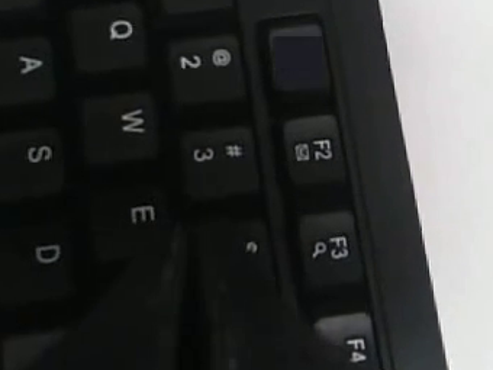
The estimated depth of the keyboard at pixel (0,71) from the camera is 14.2 cm.
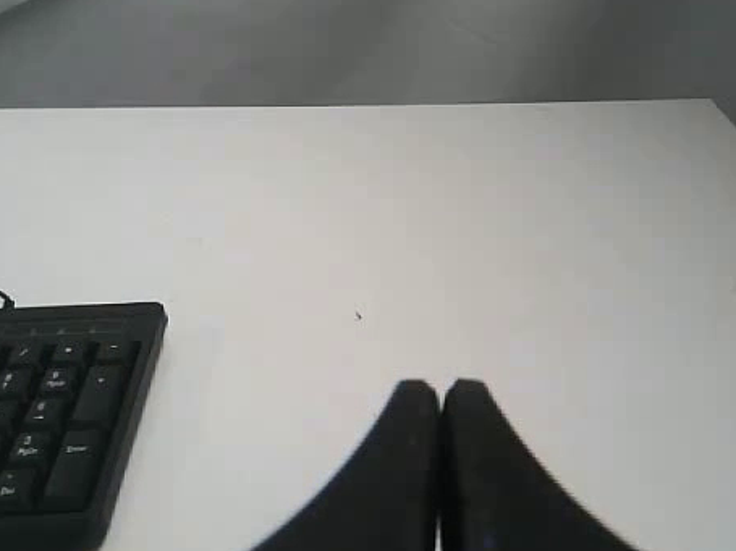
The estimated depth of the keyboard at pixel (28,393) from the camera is 35.6 cm.
